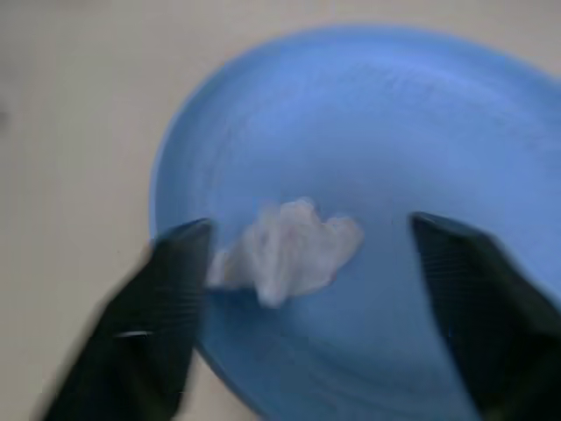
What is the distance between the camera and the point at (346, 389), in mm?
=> 107 millimeters from the camera.
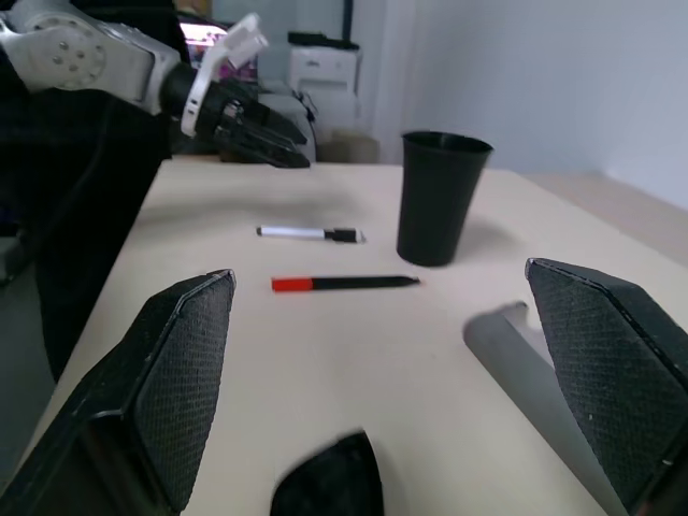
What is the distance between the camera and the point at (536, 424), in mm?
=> 244 millimeters from the camera.
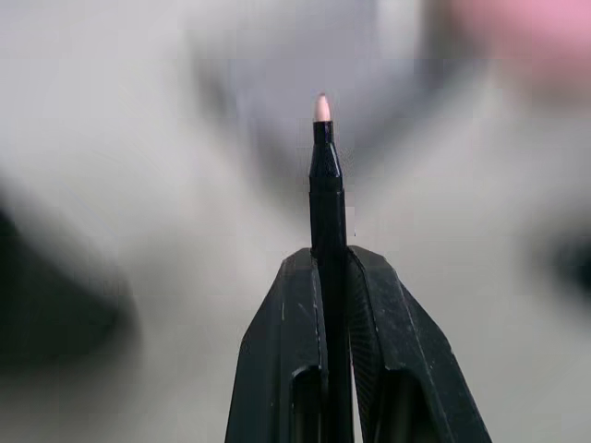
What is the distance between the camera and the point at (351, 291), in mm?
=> 83 millimeters from the camera.
